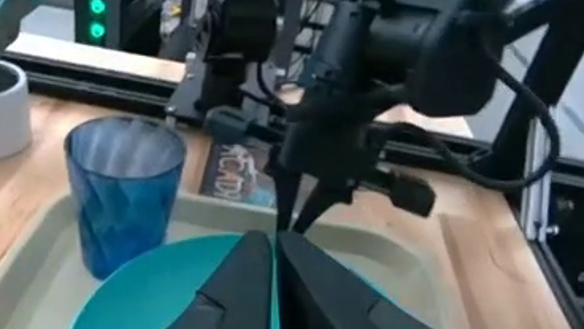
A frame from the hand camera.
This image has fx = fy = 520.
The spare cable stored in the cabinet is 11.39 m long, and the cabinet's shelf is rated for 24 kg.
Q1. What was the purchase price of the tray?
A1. The photo cannot show that.

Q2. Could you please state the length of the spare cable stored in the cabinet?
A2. The spare cable is 11.39 m long.

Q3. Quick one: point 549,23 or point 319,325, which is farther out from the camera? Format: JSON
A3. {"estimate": "point 549,23"}

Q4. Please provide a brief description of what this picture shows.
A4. Black robotic grippers are positioned over a pale tray holding a teal dish and a translucent blue cup on a wooden surface.

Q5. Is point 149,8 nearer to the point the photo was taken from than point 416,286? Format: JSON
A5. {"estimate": false}

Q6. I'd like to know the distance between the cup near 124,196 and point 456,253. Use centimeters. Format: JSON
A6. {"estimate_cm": 34.0}

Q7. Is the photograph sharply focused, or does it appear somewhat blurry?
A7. Somewhat blurry.

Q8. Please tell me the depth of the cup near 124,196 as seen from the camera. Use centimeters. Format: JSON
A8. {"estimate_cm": 37.0}

